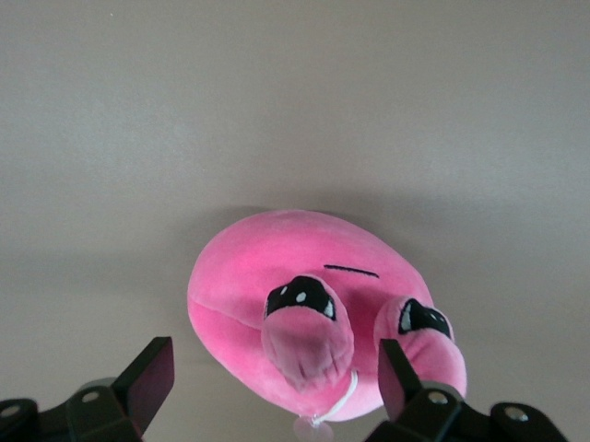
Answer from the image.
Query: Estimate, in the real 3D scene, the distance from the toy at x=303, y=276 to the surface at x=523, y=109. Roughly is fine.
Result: Roughly 293mm.
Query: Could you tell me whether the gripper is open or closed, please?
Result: The gripper is open, with its jaws spread apart.
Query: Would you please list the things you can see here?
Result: I can see a pink plush toy, a grey surface and two black gripper jaws.
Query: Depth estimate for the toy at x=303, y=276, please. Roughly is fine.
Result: Roughly 195mm.
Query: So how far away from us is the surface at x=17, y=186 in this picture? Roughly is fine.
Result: Roughly 302mm.
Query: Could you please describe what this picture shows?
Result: A pink plush toy with black and white patches rests on a plain grey surface, with the two dark jaws of a gripper reaching in from the bottom of the view.
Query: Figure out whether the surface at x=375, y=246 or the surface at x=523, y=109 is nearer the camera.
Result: The surface at x=375, y=246.
